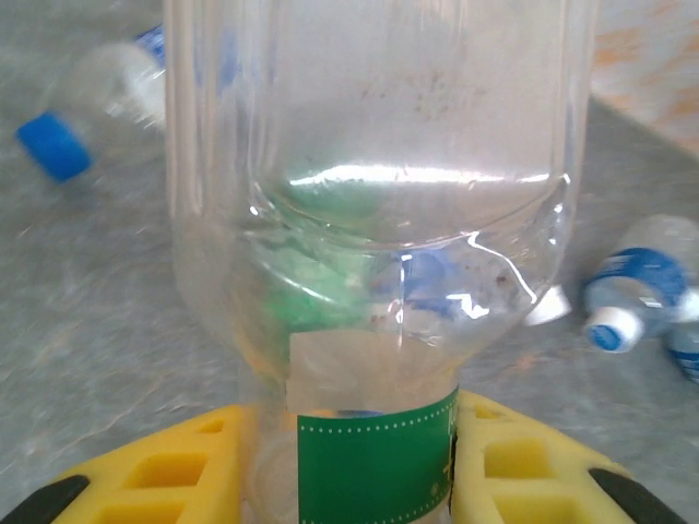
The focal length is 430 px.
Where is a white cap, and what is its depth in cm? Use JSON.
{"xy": [615, 330], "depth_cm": 31.6}
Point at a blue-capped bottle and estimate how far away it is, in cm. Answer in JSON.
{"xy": [639, 292], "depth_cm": 32.6}
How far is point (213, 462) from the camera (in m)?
0.066
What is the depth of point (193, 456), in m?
0.071
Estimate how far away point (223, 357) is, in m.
0.236
